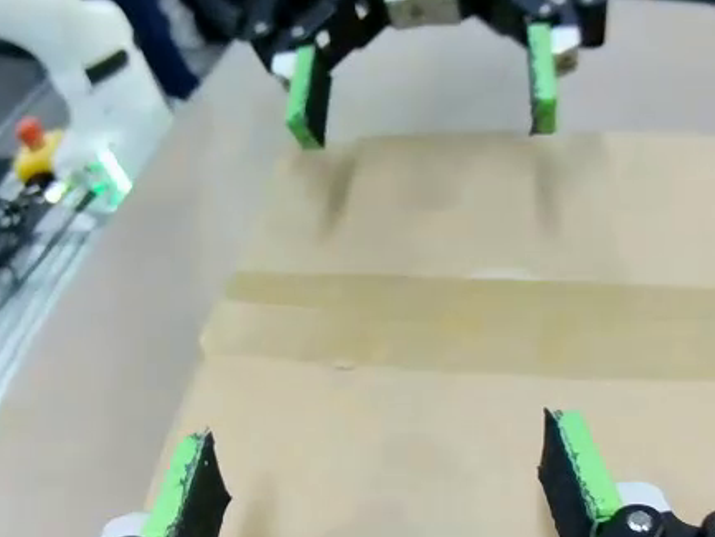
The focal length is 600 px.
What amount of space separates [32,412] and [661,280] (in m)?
0.391

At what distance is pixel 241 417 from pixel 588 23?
201 mm

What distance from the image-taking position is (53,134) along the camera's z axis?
849 millimetres

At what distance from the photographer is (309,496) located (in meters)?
0.177

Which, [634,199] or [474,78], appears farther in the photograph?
[474,78]

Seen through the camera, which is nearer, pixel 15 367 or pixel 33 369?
pixel 33 369

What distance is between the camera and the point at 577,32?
0.705ft

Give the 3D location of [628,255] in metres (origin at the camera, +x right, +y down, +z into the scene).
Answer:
(0.109, -0.006, 0.225)

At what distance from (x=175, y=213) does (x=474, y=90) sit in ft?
0.944

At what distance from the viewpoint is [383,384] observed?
0.206m

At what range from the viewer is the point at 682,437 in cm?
16.6

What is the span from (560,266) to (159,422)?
0.820ft

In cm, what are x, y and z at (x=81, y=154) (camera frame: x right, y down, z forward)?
(-35.1, -14.8, 70.4)

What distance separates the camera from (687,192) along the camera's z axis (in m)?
0.242

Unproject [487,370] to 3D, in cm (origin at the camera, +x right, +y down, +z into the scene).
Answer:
(4.5, 3.5, 20.2)

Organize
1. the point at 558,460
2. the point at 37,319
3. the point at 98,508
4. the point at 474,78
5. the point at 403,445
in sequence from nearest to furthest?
the point at 558,460 → the point at 403,445 → the point at 98,508 → the point at 474,78 → the point at 37,319

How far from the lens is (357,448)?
190mm

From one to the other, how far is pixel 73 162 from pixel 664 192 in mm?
702

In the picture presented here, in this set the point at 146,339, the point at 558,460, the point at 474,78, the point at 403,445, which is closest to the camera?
the point at 558,460

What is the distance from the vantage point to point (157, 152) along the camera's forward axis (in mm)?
566

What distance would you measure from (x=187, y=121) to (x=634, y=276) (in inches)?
19.67

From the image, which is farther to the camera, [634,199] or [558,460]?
[634,199]

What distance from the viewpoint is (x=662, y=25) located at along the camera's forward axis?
0.570 m
